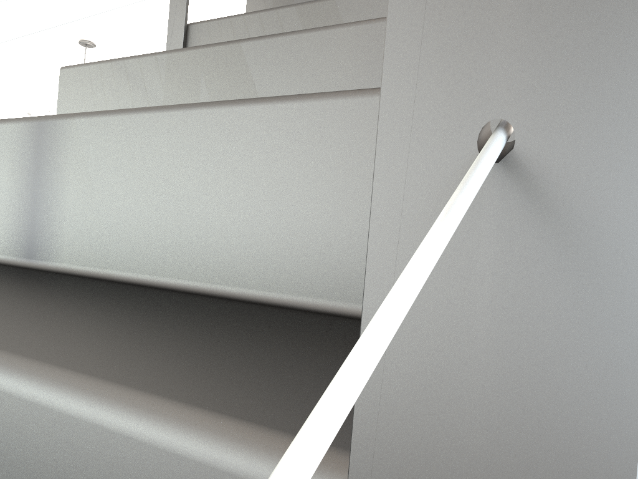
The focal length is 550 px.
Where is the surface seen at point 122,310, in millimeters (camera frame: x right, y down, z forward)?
(-118, 34, 331)

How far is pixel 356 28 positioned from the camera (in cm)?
68

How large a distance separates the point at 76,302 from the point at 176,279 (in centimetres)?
14

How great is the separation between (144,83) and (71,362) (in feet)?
2.51

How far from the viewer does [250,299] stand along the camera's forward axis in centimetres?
44

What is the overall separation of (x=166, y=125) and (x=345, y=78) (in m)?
0.27

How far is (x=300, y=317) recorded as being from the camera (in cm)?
37

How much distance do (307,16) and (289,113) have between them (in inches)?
26.3

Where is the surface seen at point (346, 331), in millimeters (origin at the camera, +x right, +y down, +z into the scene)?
(16, 45, 320)

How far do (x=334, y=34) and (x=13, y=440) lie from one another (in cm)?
63

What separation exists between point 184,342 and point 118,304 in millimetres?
129

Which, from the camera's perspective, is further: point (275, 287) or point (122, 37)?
point (122, 37)

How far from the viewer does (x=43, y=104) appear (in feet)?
14.6

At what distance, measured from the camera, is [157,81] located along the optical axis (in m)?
0.85

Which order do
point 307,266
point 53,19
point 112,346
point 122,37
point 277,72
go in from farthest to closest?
point 122,37
point 53,19
point 277,72
point 307,266
point 112,346

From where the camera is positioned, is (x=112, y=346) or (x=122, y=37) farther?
(x=122, y=37)

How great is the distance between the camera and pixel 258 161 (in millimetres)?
443

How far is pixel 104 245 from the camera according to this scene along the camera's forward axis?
1.75ft

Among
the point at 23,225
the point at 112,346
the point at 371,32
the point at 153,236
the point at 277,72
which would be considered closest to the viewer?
the point at 112,346

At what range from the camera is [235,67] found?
2.55 feet

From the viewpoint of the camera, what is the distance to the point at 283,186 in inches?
16.9

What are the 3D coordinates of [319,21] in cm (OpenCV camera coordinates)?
(0, -42, 100)

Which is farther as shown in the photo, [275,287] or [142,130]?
[142,130]
